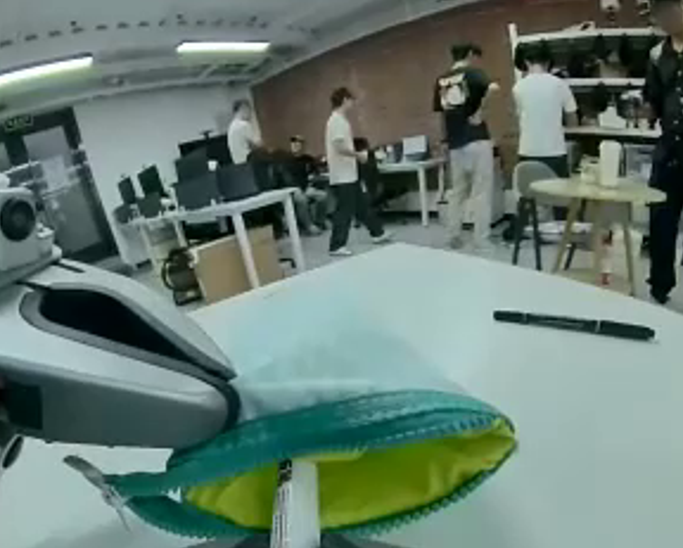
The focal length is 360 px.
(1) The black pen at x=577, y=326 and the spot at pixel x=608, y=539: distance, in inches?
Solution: My estimate is 8.1 inches.
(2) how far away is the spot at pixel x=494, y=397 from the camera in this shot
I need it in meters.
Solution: About 0.229 meters.
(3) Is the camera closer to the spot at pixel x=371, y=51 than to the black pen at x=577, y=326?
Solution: nope
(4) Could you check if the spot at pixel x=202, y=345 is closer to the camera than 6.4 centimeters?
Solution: nope
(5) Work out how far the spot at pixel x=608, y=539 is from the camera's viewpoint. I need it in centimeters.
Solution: The spot at pixel x=608, y=539 sits about 11.9 centimeters away.
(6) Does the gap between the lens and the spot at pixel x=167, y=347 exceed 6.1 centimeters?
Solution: yep
